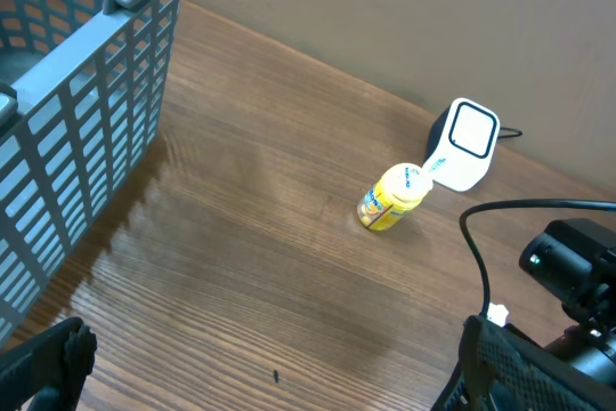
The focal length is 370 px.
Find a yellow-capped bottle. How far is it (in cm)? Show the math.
Location: (404, 186)
Endpoints: (365, 226), (421, 169)
Apparent span = √((421 − 365)² + (226 − 169)²) = 80 px
Actual span ≈ 10.7 cm
Depth = focal length × actual span ÷ apparent span = 370 × 10.7 ÷ 80 = 49.5 cm
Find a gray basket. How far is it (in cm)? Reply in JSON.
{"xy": [29, 146], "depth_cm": 21.6}
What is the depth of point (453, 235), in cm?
56.7
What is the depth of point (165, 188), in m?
0.477
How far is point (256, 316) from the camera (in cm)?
42.7
